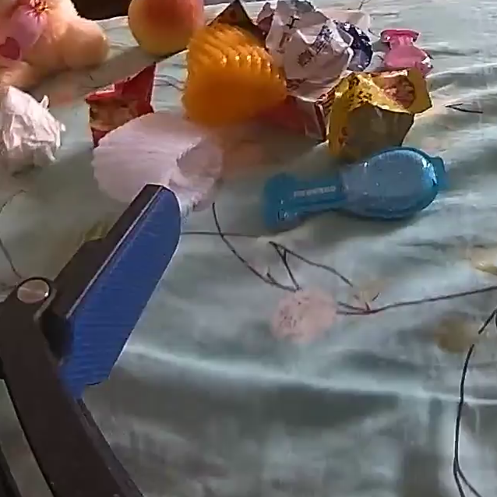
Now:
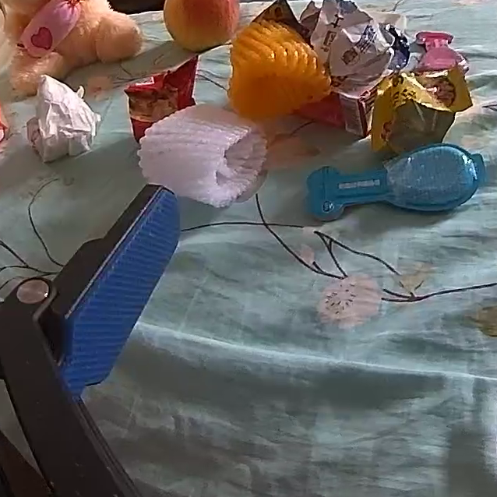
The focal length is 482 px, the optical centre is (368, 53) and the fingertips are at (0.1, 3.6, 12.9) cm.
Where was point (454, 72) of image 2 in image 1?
[415, 72]
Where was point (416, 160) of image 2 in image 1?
[373, 166]
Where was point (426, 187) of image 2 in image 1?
[383, 193]
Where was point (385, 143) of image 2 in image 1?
[342, 148]
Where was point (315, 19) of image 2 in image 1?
[270, 21]
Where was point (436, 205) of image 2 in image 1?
[393, 212]
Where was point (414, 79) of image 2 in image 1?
[370, 81]
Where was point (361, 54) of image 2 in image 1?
[317, 56]
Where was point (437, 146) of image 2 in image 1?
[395, 150]
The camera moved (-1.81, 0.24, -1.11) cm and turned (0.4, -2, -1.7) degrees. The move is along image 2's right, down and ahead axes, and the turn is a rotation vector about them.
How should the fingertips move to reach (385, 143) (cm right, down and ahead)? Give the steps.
In image 1: (342, 148)
Lens distortion: small
With the camera's turn undone = (342, 148) rotated by (-0.4, 2, 1.7) degrees = (356, 151)
Disparity in x = 356 − 385 = -29 px
Pixels from centre = 356 − 368 = -12 px
Depth = (focal length × move right − pixels from centre × move ahead) ÷ disparity = (482 × (-1.81) − (-12) × (-1.11)) ÷ (-29) = (-872.42 − 13.32) ÷ (-29) = -885.74 ÷ (-29) = 30.5 cm
Right of the camera = (x − centre x) × depth ÷ focal length = (385 − 368) × 30.5 ÷ 482 = 1.1 cm
Down from the camera = (y − centre y) × depth ÷ focal length = (143 − 53) × 30.5 ÷ 482 = 5.7 cm
From the fingertips = (right, down, depth) − fingertips = (1.1, 5.7, 30.5) − (0.1, 3.6, 12.9) = (1.0, 2.1, 17.6) cm
Is that point where the fingertips would close? no
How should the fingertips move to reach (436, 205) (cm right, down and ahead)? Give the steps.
In image 1: (393, 212)
Lens distortion: small
With the camera's turn undone = (393, 212) rotated by (-0.4, 2, 1.7) degrees = (405, 217)
Disparity in x = 405 − 436 = -31 px
Pixels from centre = 405 − 368 = 37 px
Depth = (focal length × move right − pixels from centre × move ahead) ÷ disparity = (482 × (-1.81) − 37 × (-1.11)) ÷ (-31) = (-872.42 − (-41.07)) ÷ (-31) = -831.35 ÷ (-31) = 26.8 cm
Right of the camera ≈ 3.9 cm
Down from the camera ≈ 8.8 cm
From the fingertips = (right, down, depth) − fingertips = (3.9, 8.8, 26.8) − (0.1, 3.6, 12.9) = (3.8, 5.2, 13.9) cm
Is that point where the fingertips would close? no
